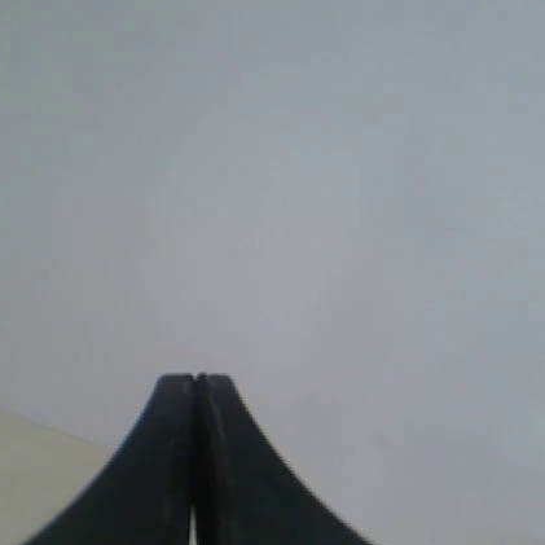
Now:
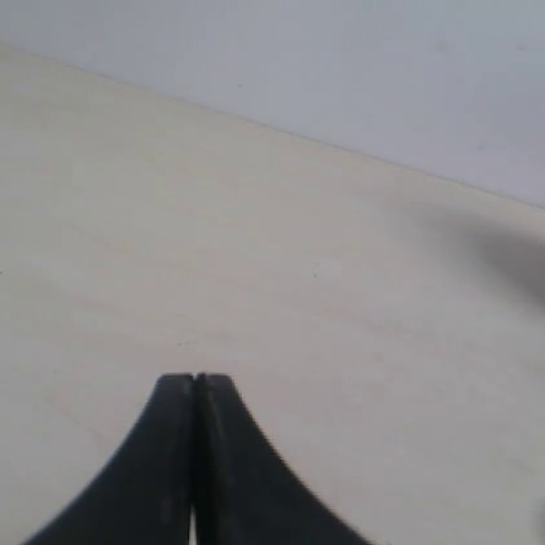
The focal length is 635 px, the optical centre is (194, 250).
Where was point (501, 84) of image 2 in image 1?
[433, 479]
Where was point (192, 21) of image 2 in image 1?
hidden
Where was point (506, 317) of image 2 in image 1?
out of view
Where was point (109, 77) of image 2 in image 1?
[77, 441]
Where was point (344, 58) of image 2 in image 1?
[291, 443]
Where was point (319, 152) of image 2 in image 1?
hidden
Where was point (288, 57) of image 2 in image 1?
hidden
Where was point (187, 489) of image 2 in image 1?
on the gripper
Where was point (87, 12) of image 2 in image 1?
[65, 385]
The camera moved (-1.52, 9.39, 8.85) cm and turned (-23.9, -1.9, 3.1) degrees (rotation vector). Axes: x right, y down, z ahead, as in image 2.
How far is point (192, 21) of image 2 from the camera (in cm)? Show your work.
Match in image 1: hidden, so can't triangulate
Depth ≈ 63.6 cm
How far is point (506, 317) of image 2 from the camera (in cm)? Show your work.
Match in image 1: out of view, so can't triangulate
Depth ≈ 48.9 cm
